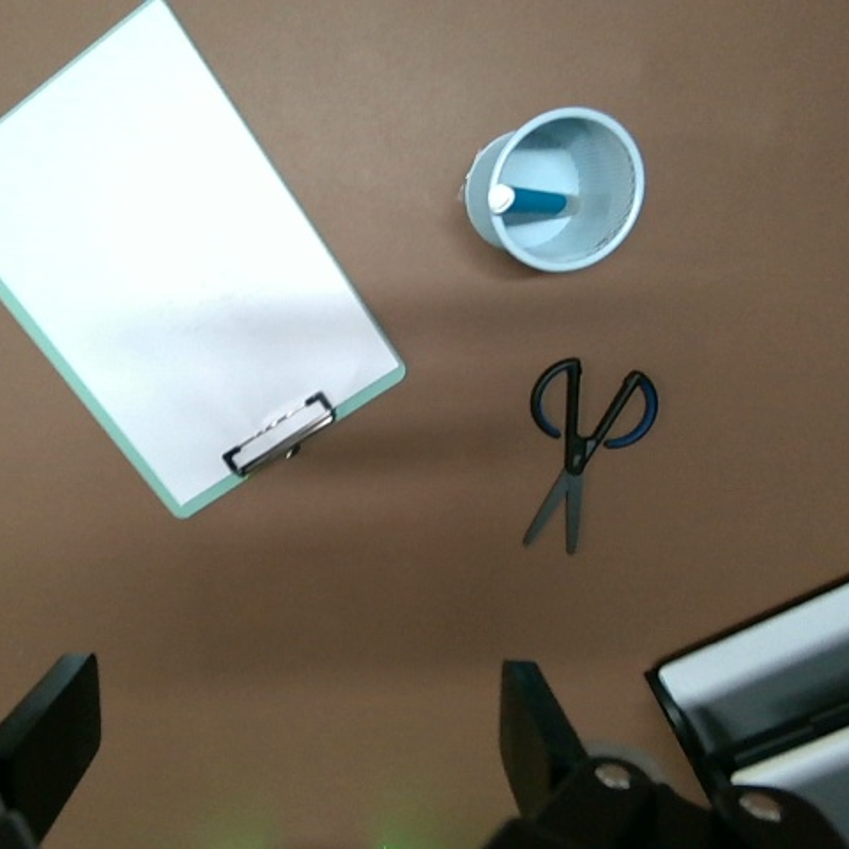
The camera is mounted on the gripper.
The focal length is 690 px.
how far ahead along the gripper direction is the cup located at (614,239)
(Unit: centimetres) Roughly is fine.
25
What planar move lines the claw up with the cup located at (614,239), no forward motion? (Unit: centimetres) Roughly is fine. Use signs: + is right and up.
(17, 14)
